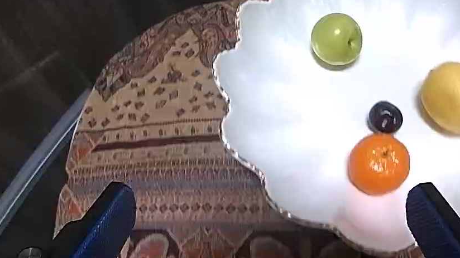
> When the orange mandarin at (x=378, y=164) is pulled away from the yellow lemon at (x=453, y=97), which side of the orange mandarin at (x=378, y=164) goes first, right or left?
left
> Which way do you tap the green apple at (x=336, y=40), left or right in this view, to close the gap between it and the yellow lemon at (x=453, y=97)?
right
